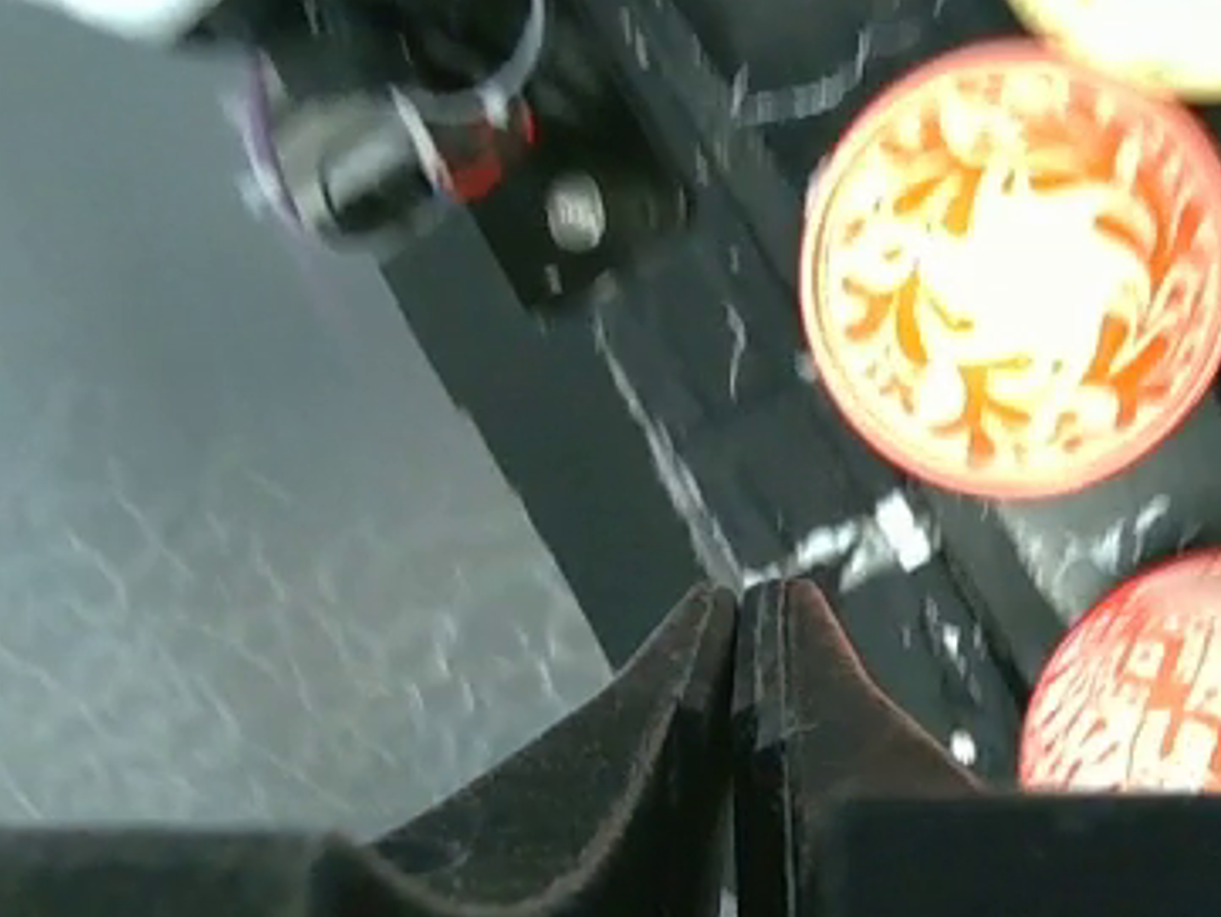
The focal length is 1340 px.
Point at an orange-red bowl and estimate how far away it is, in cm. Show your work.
Position in the image: (1026, 255)
Opposite edges: (813, 187), (1218, 368)
Size in pixels = √((1218 - 813)² + (368 - 187)²) = 444 px
Physical size ≈ 11.6 cm
Distance = focal length · physical size / size in pixels = 1340 · 11.6 / 444 = 35.0 cm
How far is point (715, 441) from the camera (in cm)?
43.9
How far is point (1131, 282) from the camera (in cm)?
37.6
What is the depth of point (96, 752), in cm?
52.4
